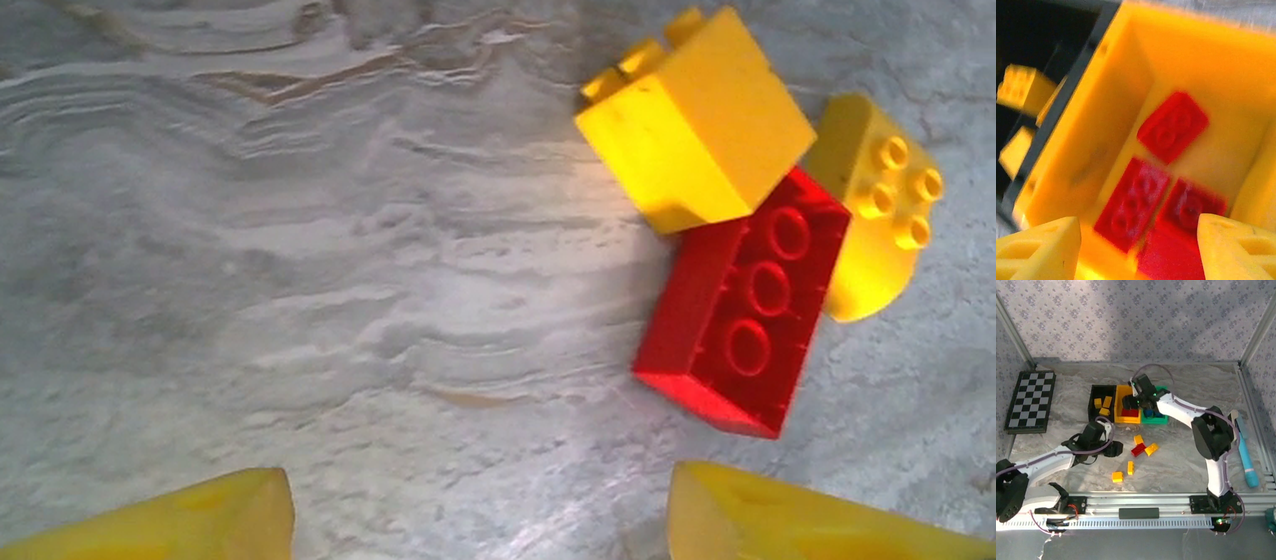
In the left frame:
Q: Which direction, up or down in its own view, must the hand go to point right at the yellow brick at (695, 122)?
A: up
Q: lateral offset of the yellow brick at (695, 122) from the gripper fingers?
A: right: 1.9 inches
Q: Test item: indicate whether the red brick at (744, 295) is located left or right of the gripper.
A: right
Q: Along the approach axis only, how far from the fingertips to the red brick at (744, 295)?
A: 2.7 inches
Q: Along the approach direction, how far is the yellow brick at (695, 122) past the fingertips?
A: 2.9 inches
